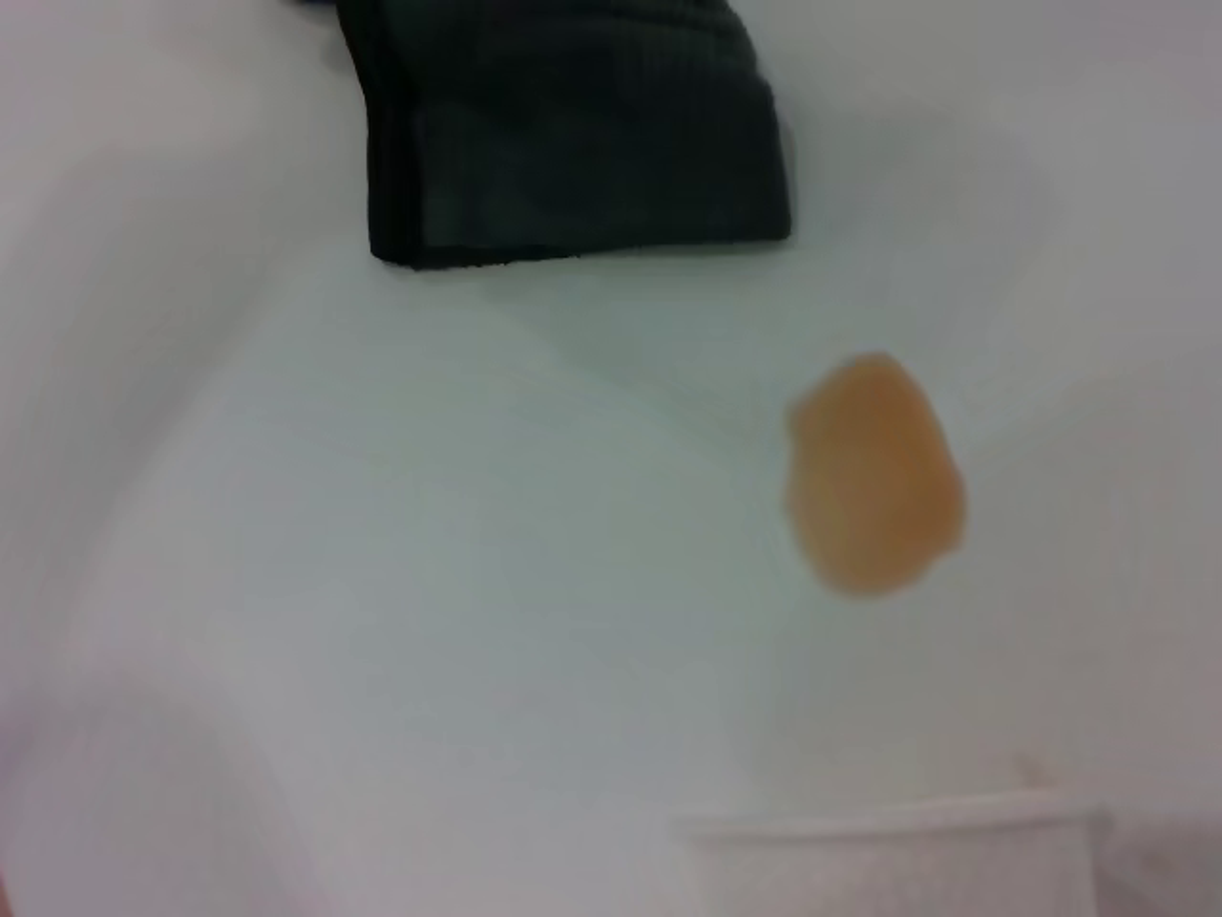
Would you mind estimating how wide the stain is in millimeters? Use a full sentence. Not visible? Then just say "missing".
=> In reality, the stain is 38mm wide.
